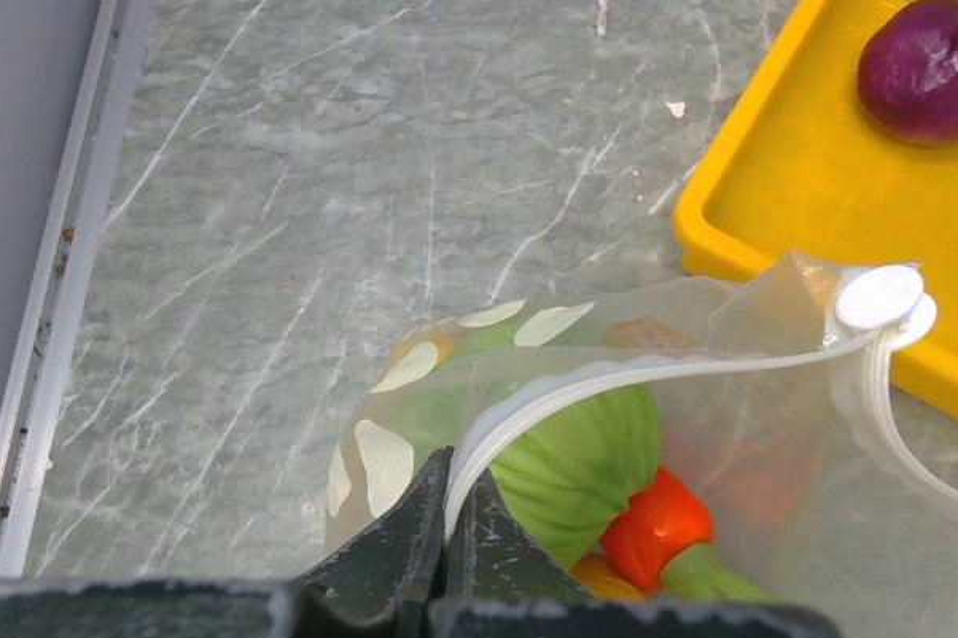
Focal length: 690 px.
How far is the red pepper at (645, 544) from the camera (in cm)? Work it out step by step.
Real size ~ 4.1 cm
Edges: (619, 571), (693, 497)
Apparent size = sqrt((693 - 619)**2 + (571 - 497)**2) = 105 px
Distance = focal length * real size / apparent size = 690 * 4.1 / 105 = 26.9 cm
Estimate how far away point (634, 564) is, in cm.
26.3
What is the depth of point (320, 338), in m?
0.369
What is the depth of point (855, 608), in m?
0.327
